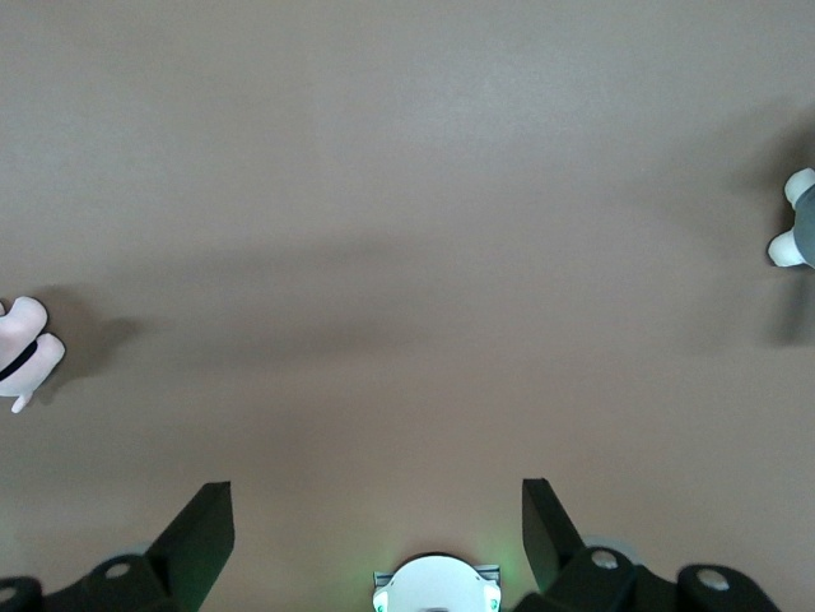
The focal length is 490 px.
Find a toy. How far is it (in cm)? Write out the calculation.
Position in the image: (32, 353)
Endpoints: (32, 298), (32, 394)
Apparent size = 394 - 298 = 96 px
True size ~ 12.3 cm
Distance from the camera = focal length * true size / apparent size = 490 * 12.3 / 96 = 62.8 cm
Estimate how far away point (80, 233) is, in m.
0.595
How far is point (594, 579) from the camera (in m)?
0.097
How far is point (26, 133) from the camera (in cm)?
56.4
